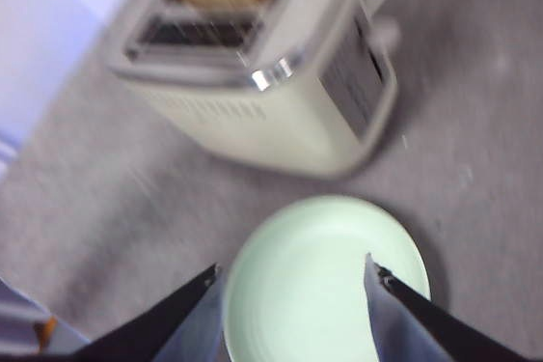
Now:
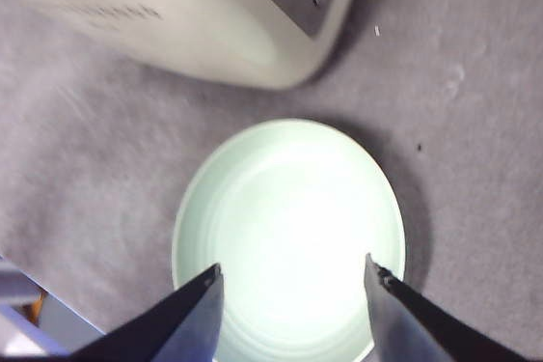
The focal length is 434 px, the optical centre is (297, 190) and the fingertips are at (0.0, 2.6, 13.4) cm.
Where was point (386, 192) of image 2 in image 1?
[412, 252]
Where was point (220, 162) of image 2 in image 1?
[270, 229]
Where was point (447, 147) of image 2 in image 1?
[460, 224]
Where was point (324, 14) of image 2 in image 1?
[368, 125]
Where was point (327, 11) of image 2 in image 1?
[370, 123]
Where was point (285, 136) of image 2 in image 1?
[329, 208]
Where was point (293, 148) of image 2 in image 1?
[336, 218]
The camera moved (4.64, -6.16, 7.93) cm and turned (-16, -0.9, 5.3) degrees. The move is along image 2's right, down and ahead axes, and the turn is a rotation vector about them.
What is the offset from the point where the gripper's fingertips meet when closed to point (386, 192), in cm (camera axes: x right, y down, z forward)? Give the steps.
Same point in image 1: (412, 252)
Lens distortion: small
With the camera's turn undone = (412, 252) rotated by (16, 0.9, -5.3) degrees = (419, 119)
Parallax in y = 119 − 192 = -73 px
Pixels from centre = 119 − 190 = -71 px
Depth = (focal length × move down − pixels from centre × move ahead) ÷ parallax = (434 × (-6.16) − (-71) × 7.93) ÷ (-73) = (-2673.44 − (-563.03)) ÷ (-73) = -2110.41 ÷ (-73) = 28.9 cm
Right of the camera = (x − centre x) × depth ÷ focal length = (386 − 297) × 28.9 ÷ 434 = 5.9 cm
Down from the camera = (y − centre y) × depth ÷ focal length = (192 − 190) × 28.9 ÷ 434 = 0.1 cm
From the fingertips = (right, down, depth) − fingertips = (5.9, 0.1, 28.9) − (0.0, 2.6, 13.4) = (5.9, -2.5, 15.5) cm
Between the fingers? no
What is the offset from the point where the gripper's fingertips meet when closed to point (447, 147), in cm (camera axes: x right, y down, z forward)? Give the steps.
Same point in image 1: (460, 224)
Lens distortion: small
With the camera's turn undone = (460, 224) rotated by (16, 0.9, -5.3) degrees = (468, 85)
Parallax in y = 85 − 147 = -62 px
Pixels from centre = 85 − 190 = -105 px
Depth = (focal length × move down − pixels from centre × move ahead) ÷ parallax = (434 × (-6.16) − (-105) × 7.93) ÷ (-62) = (-2673.44 − (-832.65)) ÷ (-62) = -1840.79 ÷ (-62) = 29.7 cm
Right of the camera = (x − centre x) × depth ÷ focal length = (447 − 297) × 29.7 ÷ 434 = 10.3 cm
Down from the camera = (y − centre y) × depth ÷ focal length = (147 − 190) × 29.7 ÷ 434 = -2.9 cm
From the fingertips = (right, down, depth) − fingertips = (10.3, -2.9, 29.7) − (0.0, 2.6, 13.4) = (10.3, -5.5, 16.3) cm
Between the fingers? no
